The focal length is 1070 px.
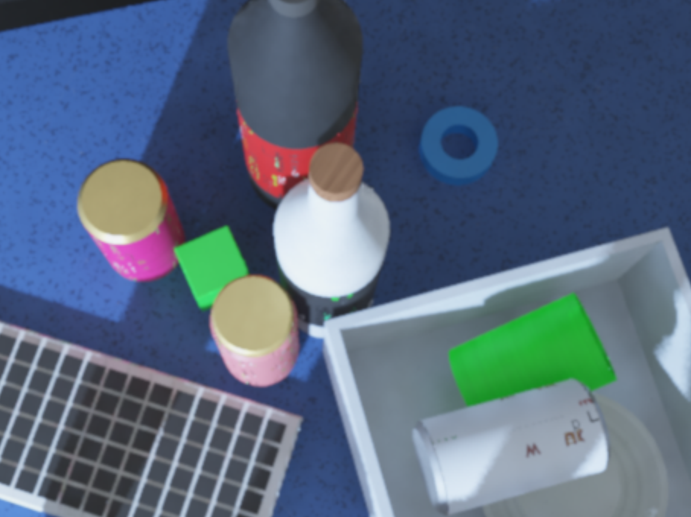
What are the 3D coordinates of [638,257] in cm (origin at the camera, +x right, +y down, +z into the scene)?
(22.5, -0.1, 82.4)

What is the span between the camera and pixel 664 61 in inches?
37.48

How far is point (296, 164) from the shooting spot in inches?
30.89

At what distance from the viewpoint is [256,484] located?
828 mm

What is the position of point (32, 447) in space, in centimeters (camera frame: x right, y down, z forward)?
(-24.5, 14.8, 82.9)

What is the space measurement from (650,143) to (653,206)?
5.7 cm

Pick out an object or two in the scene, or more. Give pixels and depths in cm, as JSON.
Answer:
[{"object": "can", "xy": [512, 446], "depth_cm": 71.1}, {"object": "keyboard", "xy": [57, 426], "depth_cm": 83.7}, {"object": "bottle", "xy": [331, 239], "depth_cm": 66.2}]

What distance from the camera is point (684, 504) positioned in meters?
0.85

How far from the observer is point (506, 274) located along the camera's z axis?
0.77 m

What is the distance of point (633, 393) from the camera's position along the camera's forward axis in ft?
2.85

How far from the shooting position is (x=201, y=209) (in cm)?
90.3

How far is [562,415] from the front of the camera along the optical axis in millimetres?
719
